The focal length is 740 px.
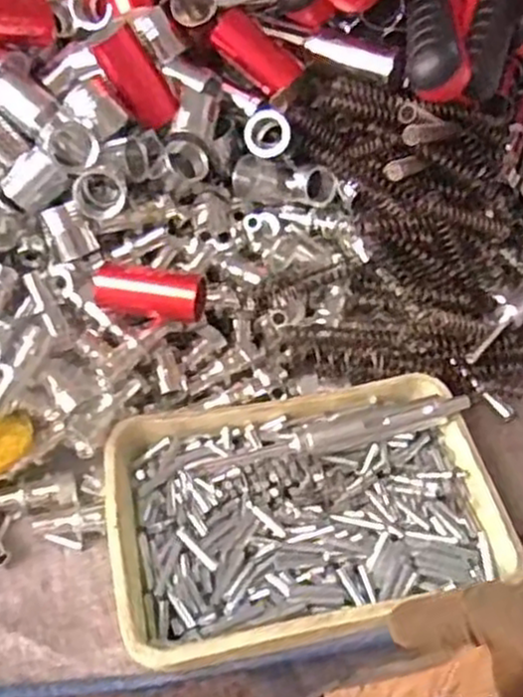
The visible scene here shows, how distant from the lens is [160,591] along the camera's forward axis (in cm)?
37.5

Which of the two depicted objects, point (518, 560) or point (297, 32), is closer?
point (518, 560)

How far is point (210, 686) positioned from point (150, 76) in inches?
13.80

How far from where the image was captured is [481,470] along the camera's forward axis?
0.409 meters

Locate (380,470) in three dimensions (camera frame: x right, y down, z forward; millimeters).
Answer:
(69, 71, 430)

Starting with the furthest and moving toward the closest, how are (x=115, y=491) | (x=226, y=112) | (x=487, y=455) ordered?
(x=226, y=112) → (x=487, y=455) → (x=115, y=491)

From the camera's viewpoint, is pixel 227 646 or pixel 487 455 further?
pixel 487 455

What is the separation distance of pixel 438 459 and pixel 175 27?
1.073 feet

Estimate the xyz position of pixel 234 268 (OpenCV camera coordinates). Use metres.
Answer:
(-0.018, -0.052, 0.481)

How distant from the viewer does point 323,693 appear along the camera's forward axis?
1.204 feet

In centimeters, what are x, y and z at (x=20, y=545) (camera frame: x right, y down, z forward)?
(-13.2, 10.8, 41.4)

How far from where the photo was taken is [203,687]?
368 millimetres

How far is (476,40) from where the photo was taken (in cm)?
48.0

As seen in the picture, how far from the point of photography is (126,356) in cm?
42.8

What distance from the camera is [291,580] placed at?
38.8cm

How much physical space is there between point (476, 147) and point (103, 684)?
0.402 metres

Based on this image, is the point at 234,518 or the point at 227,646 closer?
the point at 227,646

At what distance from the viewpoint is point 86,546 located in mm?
413

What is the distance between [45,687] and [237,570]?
10.6cm

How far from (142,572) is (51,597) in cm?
5.6

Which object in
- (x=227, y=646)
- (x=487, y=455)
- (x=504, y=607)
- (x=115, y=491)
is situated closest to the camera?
(x=504, y=607)

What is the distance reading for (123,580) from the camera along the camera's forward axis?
0.361m

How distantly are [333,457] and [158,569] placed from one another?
116mm
